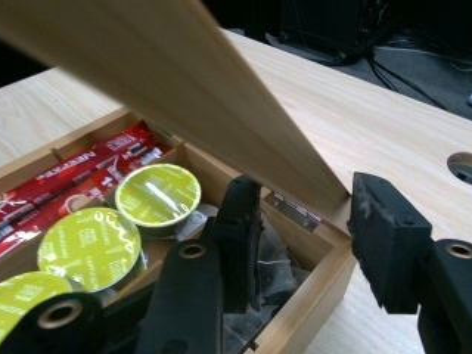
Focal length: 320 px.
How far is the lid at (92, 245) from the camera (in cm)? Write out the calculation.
Actual size ≈ 5.3 cm
Edges: (52, 228), (133, 264)
Apparent size = √((133 − 52)² + (264 − 228)²) = 89 px
Distance from the camera = focal length × actual size ÷ apparent size = 320 × 5.3 ÷ 89 = 19.1 cm
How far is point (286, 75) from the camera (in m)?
0.459
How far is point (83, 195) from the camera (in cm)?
20.9
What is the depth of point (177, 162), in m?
0.243
